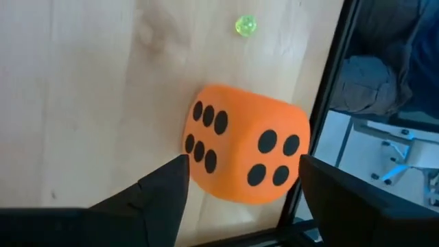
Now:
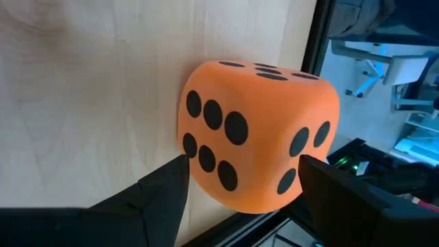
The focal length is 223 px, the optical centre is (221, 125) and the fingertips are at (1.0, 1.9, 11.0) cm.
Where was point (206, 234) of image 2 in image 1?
[213, 243]
